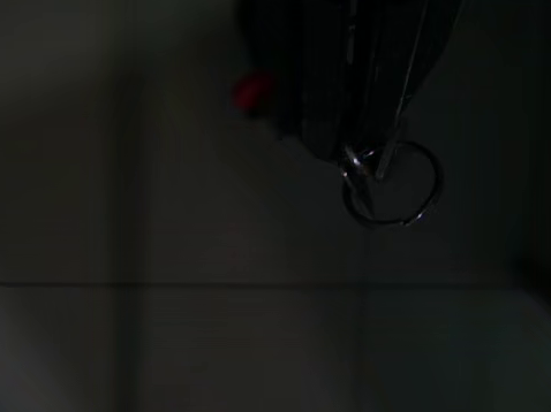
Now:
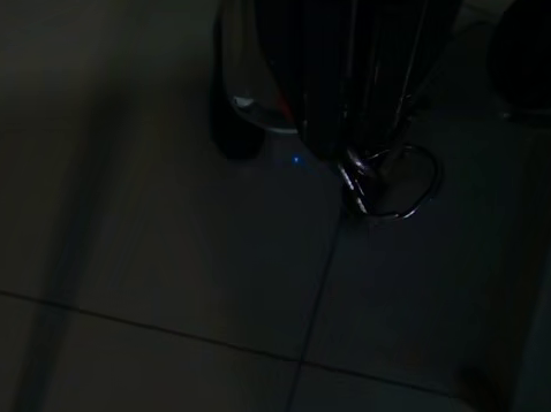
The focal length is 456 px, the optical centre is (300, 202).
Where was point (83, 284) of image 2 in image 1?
[149, 260]
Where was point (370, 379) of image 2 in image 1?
[430, 287]
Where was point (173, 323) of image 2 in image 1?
[240, 277]
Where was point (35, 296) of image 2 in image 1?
[107, 280]
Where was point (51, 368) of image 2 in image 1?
[139, 342]
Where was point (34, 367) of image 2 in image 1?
[123, 344]
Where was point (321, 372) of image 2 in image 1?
[384, 291]
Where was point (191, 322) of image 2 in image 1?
[257, 272]
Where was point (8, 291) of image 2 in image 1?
[81, 281]
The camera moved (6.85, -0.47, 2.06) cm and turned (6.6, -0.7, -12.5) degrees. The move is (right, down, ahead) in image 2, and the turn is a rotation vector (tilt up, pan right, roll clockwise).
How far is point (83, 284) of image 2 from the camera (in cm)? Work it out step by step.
Same point in image 1: (149, 260)
Lens distortion: small
Corrected for the turn = (149, 260) rotated by (-6.6, 0.7, 12.5) degrees = (138, 279)
Parallax in x = 138 − 83 = 55 px
Pixels from centre = 138 − 300 = -162 px
Depth = (focal length × move right − pixels from centre × move ahead) / parallax = (456 × 6.85 − (-162) × 2.06) / 55 = (3123.6 − (-333.72)) / 55 = 3457.32 / 55 = 62.9 cm
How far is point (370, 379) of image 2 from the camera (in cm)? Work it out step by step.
Same point in image 1: (430, 287)
Lens distortion: small
Corrected for the turn = (430, 287) rotated by (-6.6, 0.7, 12.5) degrees = (412, 371)
Parallax in x = 412 − 370 = 42 px
Pixels from centre = 412 − 300 = 112 px
Depth = (focal length × move right − pixels from centre × move ahead) / parallax = (456 × 6.85 − 112 × 2.06) / 42 = (3123.6 − 230.72) / 42 = 2892.88 / 42 = 68.9 cm
